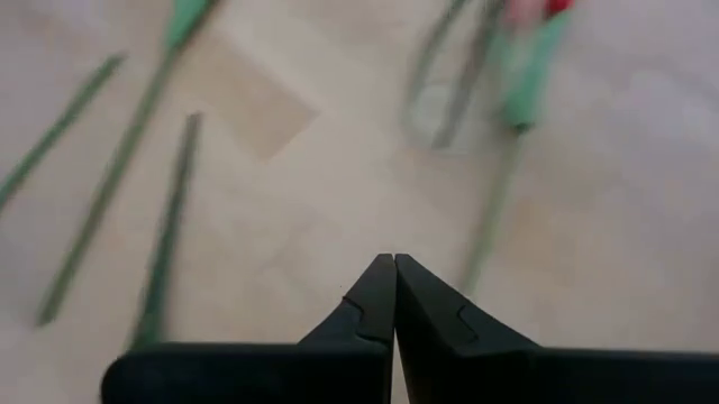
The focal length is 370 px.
Input: What is the depth value of the surface at x=311, y=284? Answer in meters. Tell me briefly.
Output: It's roughly 0.187 m from the lens.
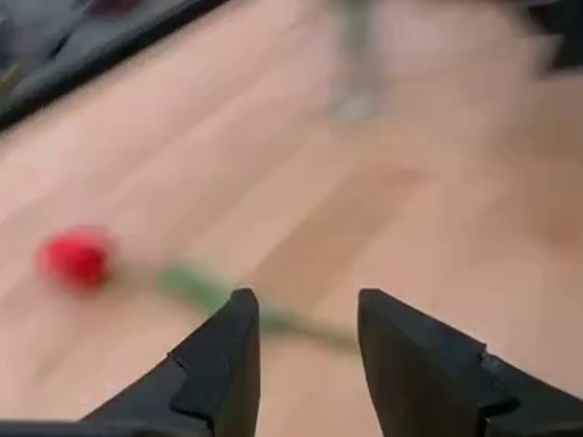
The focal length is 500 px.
Input: What is the depth value of the surface at x=203, y=231? Answer in meters. Tell me briefly.
Output: It's roughly 0.330 m from the lens.
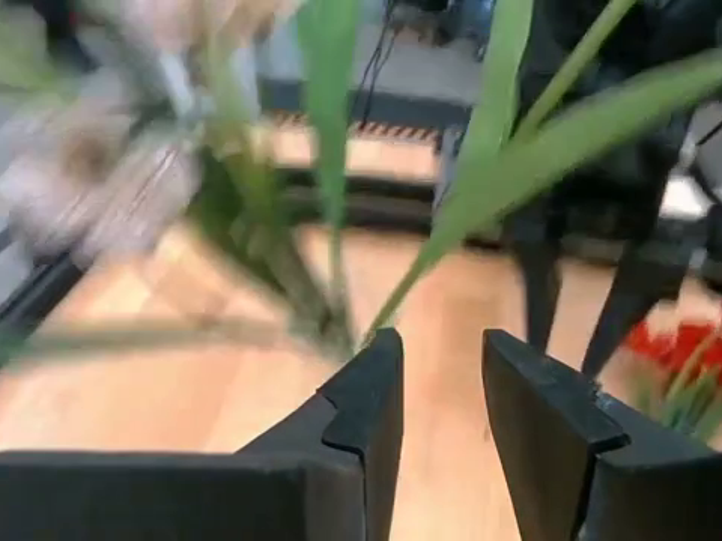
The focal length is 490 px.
Input: What is the depth value of the surface at x=154, y=292? Answer in meters. Tell me briefly.
Output: It's roughly 0.405 m from the lens.
